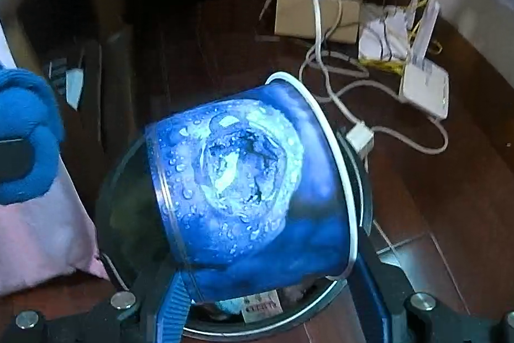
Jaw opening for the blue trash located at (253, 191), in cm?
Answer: 5.3 cm.
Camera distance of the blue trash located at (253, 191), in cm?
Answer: 9.3 cm.
